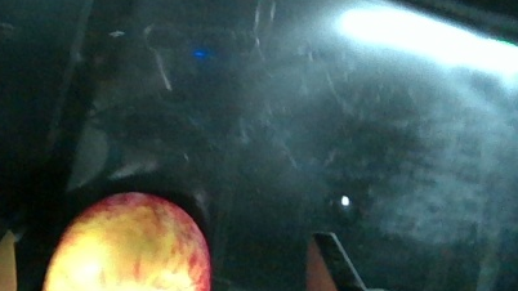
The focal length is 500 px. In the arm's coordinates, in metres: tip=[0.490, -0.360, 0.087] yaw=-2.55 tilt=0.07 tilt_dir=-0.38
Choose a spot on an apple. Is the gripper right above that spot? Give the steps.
Apple: at (125, 285)
Where the gripper would land: (171, 219)
Error right in the image ≈ -0.016 m
Error up in the image ≈ -0.019 m
Image right, in the arm's axes = (cos(yaw), sin(yaw)) = (cos(-2.55), sin(-2.55)) = (-0.830, -0.558)
Image up, in the arm's axes = (-sin(yaw), cos(yaw)) = (0.558, -0.830)
Move = error right × image right + error up × image up = -0.016 × (-0.830, -0.558) + (-0.019) × (0.558, -0.830) = (0.003, 0.025) m
Target = tip + move = (0.490, -0.360) + (0.003, 0.025) = (0.493, -0.335) m
Distance to move = √(0.003² + 0.025²) = 0.025 m
Lined up (within 0.02 m)? 0.025 ≥ 0.02, so no
